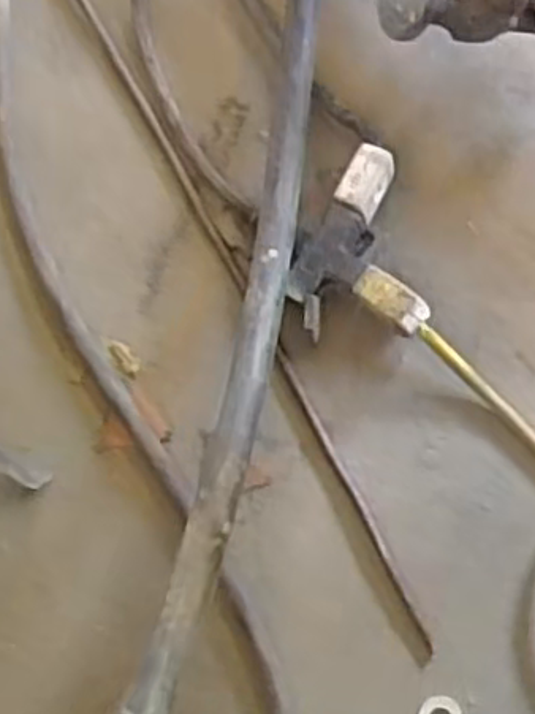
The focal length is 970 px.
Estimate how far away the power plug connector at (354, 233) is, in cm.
53.6
